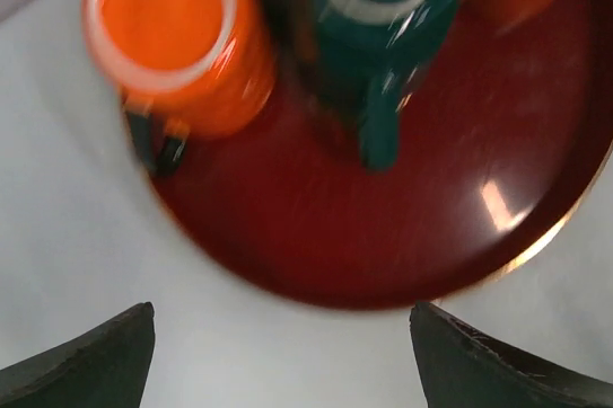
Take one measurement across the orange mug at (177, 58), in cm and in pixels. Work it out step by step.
Physical size ~ 7.6 cm
Edge pixels: (117, 85), (262, 20)
Size in the image = sqrt((262 - 117)**2 + (85 - 20)**2) = 159 px
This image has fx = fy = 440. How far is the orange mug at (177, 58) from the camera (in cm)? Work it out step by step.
Distance from the camera = focal length * physical size / size in the image = 440 * 7.6 / 159 = 21.0 cm
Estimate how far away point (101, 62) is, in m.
0.205
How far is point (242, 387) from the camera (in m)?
0.311
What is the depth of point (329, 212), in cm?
28.8
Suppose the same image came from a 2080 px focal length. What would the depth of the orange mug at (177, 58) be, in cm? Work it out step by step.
Distance from the camera = focal length * physical size / size in the image = 2080 * 7.6 / 159 = 99.4 cm
